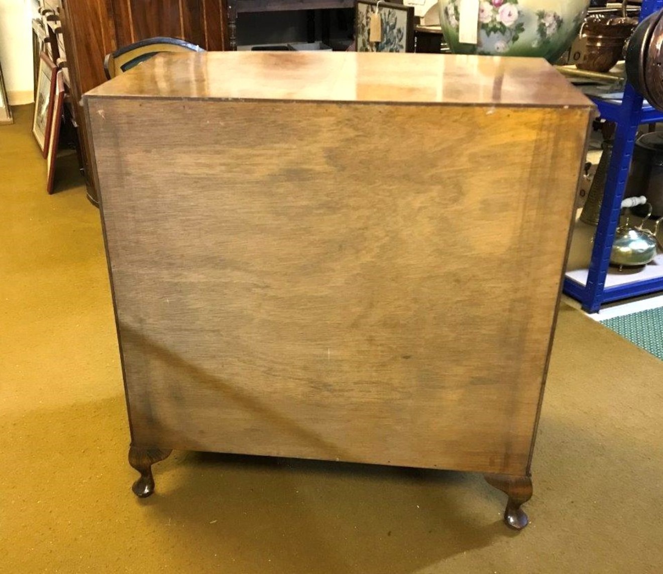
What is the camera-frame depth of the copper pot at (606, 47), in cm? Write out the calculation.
Opposite edges: (582, 27), (635, 27)
True size parallel to the image plane ≈ 14.5 cm
Size in pixels = 635 - 582 = 53 px
Focal length ≈ 660 px
Distance from the camera = focal length * true size / size in pixels = 660 * 14.5 / 53 = 180.6 cm
